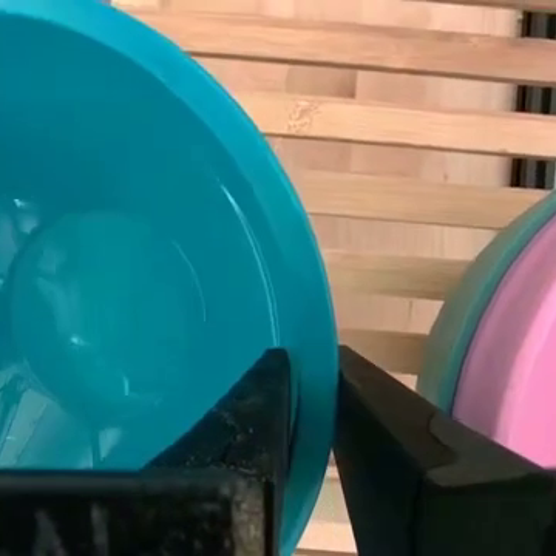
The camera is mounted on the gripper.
Q: Tell me the up/down offset of the teal bowl at (42, 260) relative to the end effector's line of sight in the wrist image. Give it in centimetres.
A: Up by 1.3 cm.
Q: What lateral offset separates the teal bowl at (42, 260) from the gripper's fingertips? Give it in centimetres.
A: Left by 7.0 cm.
Q: what's the forward distance to the teal bowl at (42, 260) from the fingertips along the gripper's axis
Give it in centimetres.
A: 3.4 cm.
